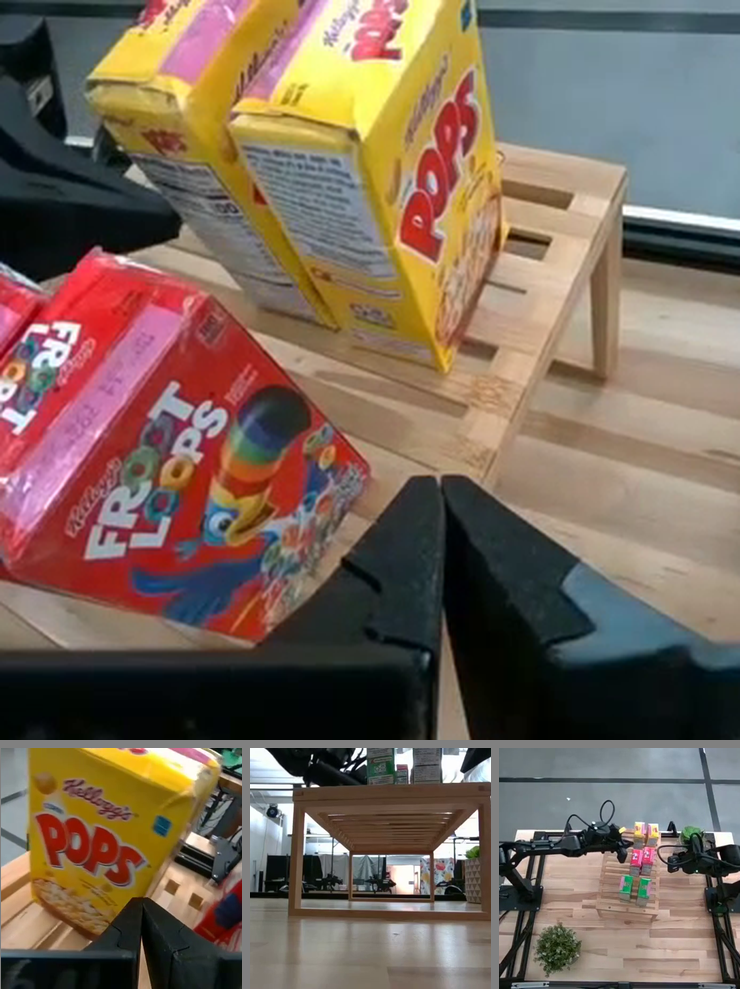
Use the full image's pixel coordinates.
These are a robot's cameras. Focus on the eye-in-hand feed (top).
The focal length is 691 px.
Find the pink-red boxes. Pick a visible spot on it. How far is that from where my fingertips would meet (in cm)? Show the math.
Where the fingertips would meet: pixel (445, 500), depth ~ 10.9 cm
Pink-red boxes: pixel (112, 447), depth ~ 14.9 cm
Ahead = object depth - fingertip depth = 14.9 - 10.9 = 4.0 cm
Right of the fingertips ~ -6.9 cm
Down from the fingertips ~ -0.5 cm
Total distance = sqrt(ahead**2 + right**2 + down**2) = sqrt(4.0**2 + (-6.9)**2 + (-0.5)**2) = 8.0 cm
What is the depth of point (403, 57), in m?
0.174
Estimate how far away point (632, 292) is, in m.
0.449
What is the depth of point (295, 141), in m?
0.174
